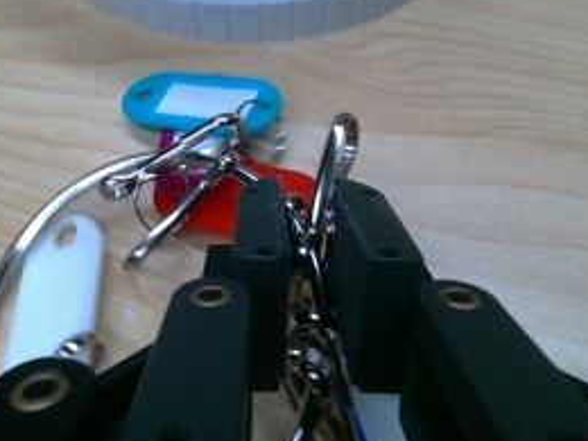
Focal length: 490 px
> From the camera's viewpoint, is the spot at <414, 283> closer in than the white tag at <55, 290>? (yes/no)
Yes.
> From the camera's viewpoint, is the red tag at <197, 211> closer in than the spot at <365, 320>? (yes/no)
No.
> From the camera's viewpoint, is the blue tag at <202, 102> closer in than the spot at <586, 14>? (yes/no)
Yes.
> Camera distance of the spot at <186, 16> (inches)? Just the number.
6.0
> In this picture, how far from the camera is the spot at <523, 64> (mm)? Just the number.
154
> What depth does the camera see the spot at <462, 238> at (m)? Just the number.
0.129
